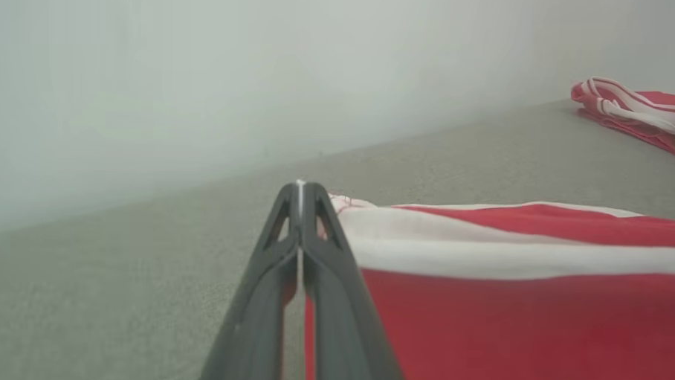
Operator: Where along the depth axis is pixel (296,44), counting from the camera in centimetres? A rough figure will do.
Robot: 51 cm
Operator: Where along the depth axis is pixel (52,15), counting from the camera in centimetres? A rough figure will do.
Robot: 36 cm
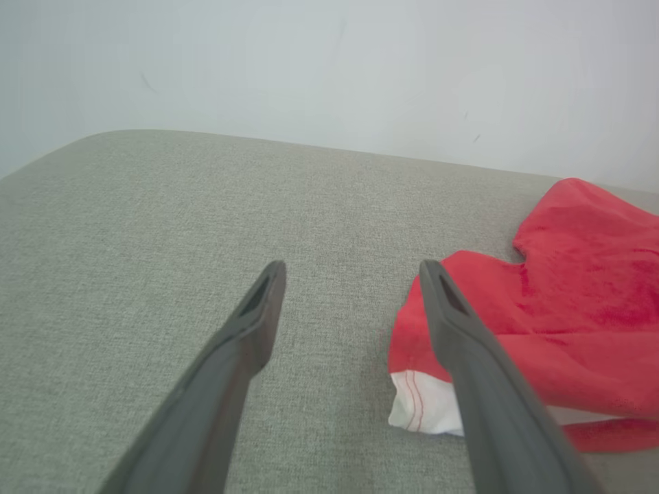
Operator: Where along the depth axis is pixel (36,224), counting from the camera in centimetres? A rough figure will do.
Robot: 27 cm
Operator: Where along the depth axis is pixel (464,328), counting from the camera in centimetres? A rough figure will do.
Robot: 8 cm
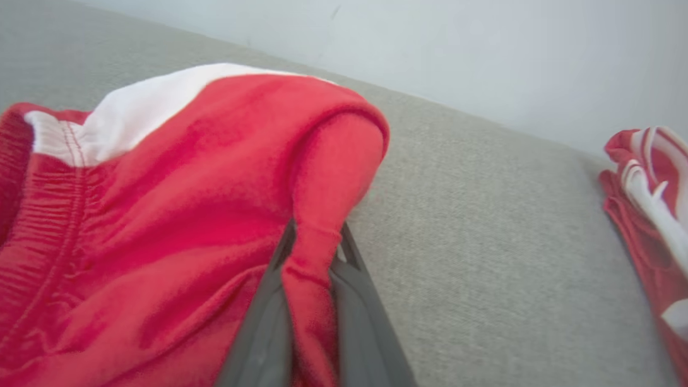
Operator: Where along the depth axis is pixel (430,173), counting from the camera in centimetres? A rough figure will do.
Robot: 21 cm
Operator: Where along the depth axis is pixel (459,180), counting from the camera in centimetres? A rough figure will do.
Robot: 21 cm
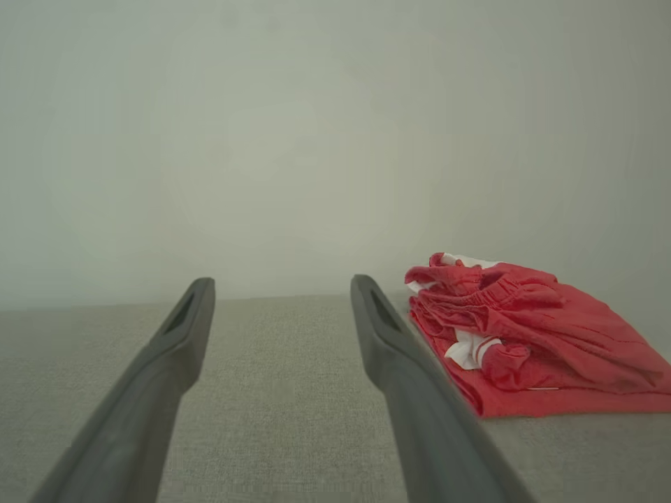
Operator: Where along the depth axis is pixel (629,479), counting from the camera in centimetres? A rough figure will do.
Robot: 22 cm
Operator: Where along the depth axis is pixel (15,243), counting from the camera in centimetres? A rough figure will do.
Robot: 55 cm
